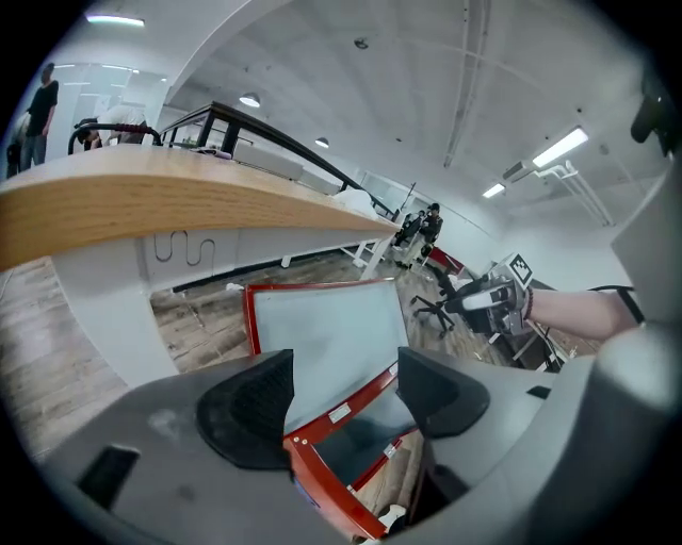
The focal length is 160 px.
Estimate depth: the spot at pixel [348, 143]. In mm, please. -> Estimated at 4971 mm.
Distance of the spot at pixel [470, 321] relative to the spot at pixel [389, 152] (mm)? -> Looks like 6190 mm.
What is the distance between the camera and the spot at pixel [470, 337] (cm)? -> 188.2 cm.
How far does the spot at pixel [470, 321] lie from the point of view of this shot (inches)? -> Roughly 11.0 in from the viewpoint.
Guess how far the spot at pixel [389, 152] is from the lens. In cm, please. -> 467.8 cm.
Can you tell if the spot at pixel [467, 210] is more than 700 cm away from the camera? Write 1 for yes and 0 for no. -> 0
